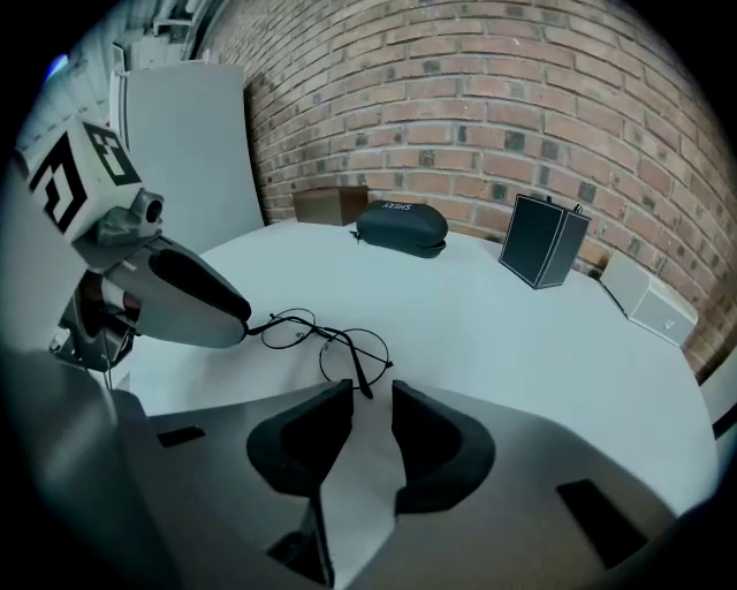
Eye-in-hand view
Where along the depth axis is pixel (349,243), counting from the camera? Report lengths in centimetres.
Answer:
33.5 cm.
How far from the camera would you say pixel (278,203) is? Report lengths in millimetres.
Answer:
721 mm.
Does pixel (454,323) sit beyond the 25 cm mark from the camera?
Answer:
No.
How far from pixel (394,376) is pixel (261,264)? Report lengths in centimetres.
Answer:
29.6 cm.
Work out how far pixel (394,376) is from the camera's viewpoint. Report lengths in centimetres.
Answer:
12.2 cm.
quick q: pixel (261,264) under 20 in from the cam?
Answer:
Yes.
